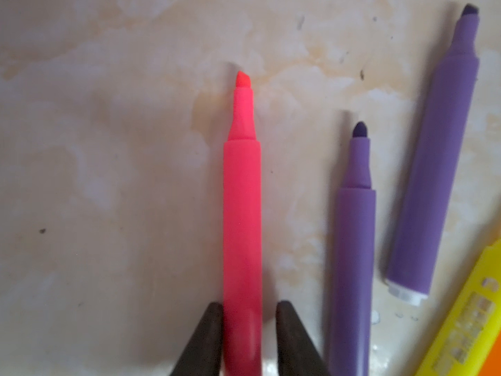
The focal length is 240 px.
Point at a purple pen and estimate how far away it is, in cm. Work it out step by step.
Pixel: (411, 268)
Opposite edges: (403, 300), (468, 4)
Apparent span = √((468 - 403)² + (300 - 4)²) = 303 px
True span ≈ 12.4 cm
Depth = focal length · true span / apparent span = 240 · 12.4 / 303 = 9.8 cm
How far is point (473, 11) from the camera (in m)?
0.10
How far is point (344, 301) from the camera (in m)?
0.09
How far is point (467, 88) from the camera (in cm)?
9.8
